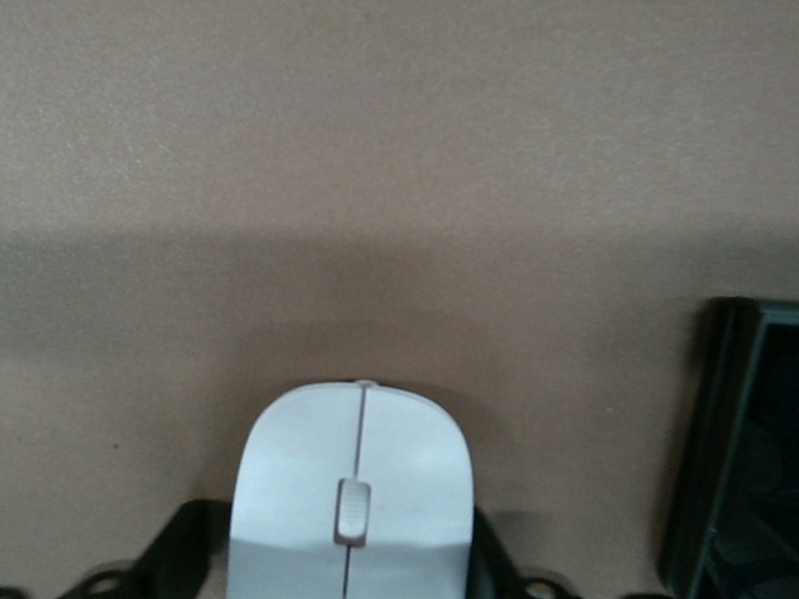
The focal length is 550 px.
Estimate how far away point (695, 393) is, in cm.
13.3
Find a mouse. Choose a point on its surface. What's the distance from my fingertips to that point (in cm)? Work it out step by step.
Where the fingertips would meet: at (330, 548), depth ≈ 16.4 cm
Mouse: at (352, 522), depth ≈ 12.2 cm
Ahead = object depth - fingertip depth = 12.2 - 16.4 = -4.2 cm
Right of the fingertips ≈ 0.8 cm
Down from the fingertips ≈ -2.2 cm
Distance = √(ahead² + right² + down²) = √((-4.2)² + 0.8² + (-2.2)²) = 4.8 cm
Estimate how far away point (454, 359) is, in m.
0.134
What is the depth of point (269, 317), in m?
0.133
